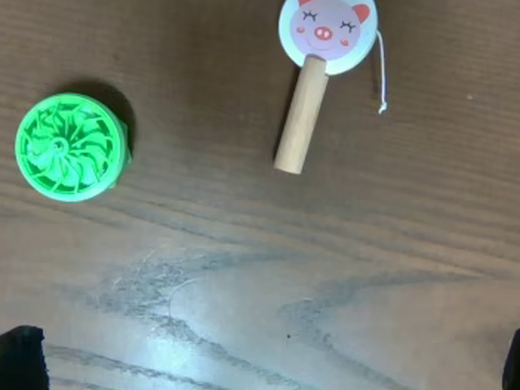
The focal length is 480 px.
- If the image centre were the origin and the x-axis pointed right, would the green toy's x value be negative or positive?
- negative
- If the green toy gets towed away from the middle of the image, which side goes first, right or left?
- left
